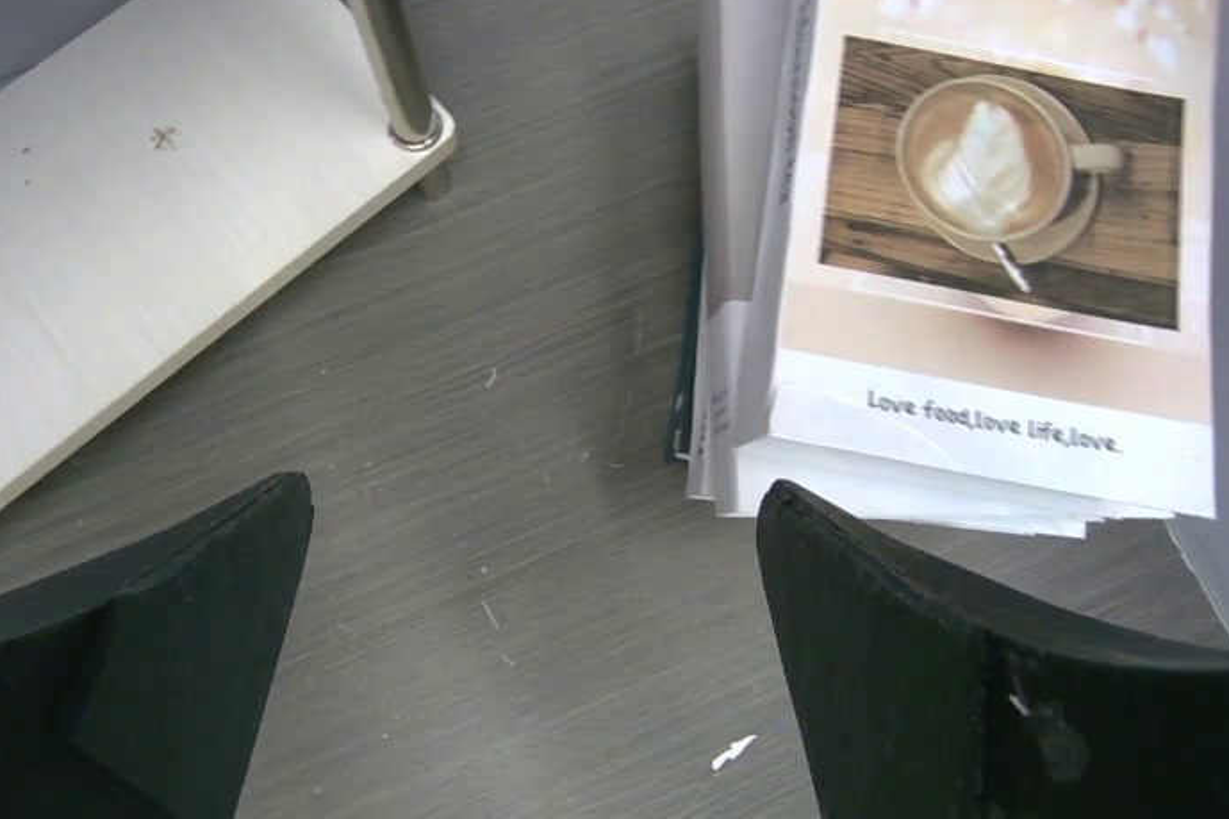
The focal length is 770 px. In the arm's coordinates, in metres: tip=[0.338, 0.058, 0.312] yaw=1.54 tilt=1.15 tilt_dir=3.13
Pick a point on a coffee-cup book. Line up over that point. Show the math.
Coffee-cup book: pixel (992, 248)
Spot straight below the gripper: (556, 575)
Error right in the image ≈ 0.163 m
Error up in the image ≈ 0.105 m
Image right, in the arm's axes = (cos(yaw), sin(yaw)) = (cos(1.54), sin(1.54)) = (0.031, 1.000)
Image up, in the arm's axes = (-sin(yaw), cos(yaw)) = (-1.000, 0.031)
Move = error right * image right + error up * image up = 0.163 * (0.031, 1.000) + 0.105 * (-1.000, 0.031) = (-0.100, 0.166) m
Target = tip + move = (0.338, 0.058) + (-0.100, 0.166) = (0.238, 0.224) m
Length of the move = sqrt((-0.100)^2 + 0.166^2) = 0.194 m
Already lined up (within 0.02 m)? 0.194 >= 0.02, so no
